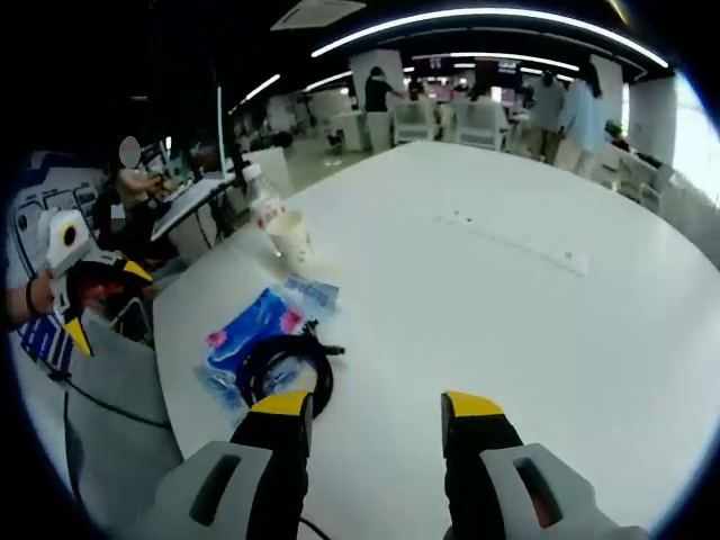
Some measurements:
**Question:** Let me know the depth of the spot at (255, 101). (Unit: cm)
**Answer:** 340.2

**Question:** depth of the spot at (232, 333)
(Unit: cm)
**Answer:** 27.7

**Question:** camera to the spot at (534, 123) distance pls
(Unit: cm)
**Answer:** 158.6

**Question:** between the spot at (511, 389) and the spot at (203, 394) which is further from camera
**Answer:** spot at (203, 394)

